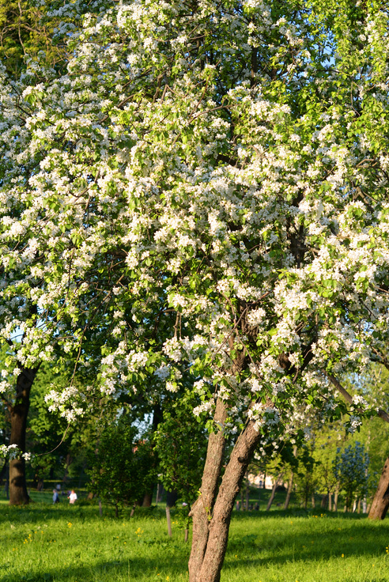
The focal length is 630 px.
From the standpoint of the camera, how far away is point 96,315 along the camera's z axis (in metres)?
9.97

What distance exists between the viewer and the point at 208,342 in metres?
8.34

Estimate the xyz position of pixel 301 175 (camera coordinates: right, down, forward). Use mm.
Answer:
(1447, -1565, 8451)

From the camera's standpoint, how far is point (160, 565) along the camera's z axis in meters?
13.2

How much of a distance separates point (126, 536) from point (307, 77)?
43.4ft

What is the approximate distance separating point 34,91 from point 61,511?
19378 mm

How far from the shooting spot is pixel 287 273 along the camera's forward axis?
25.1ft

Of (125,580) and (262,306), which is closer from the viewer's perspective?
(262,306)

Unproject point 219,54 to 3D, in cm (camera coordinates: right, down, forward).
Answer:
(43, -413, 1088)

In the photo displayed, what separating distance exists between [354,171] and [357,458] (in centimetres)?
3393

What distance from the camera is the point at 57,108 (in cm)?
982

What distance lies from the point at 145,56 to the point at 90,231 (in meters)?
3.10

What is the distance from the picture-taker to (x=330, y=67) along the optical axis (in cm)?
1026

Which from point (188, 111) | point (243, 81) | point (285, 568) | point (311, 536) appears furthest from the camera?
point (311, 536)

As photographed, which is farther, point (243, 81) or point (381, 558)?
point (381, 558)

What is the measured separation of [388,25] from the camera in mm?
10719

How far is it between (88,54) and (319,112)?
4.04 m

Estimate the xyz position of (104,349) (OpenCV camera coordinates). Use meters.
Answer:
(-1.27, 0.82, 8.84)

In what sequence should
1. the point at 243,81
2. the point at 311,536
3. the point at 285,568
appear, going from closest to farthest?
the point at 243,81 < the point at 285,568 < the point at 311,536

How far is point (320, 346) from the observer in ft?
26.9

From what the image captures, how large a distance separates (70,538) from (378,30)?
46.5ft

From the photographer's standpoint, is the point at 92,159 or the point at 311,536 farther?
the point at 311,536

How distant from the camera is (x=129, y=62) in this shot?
34.2ft
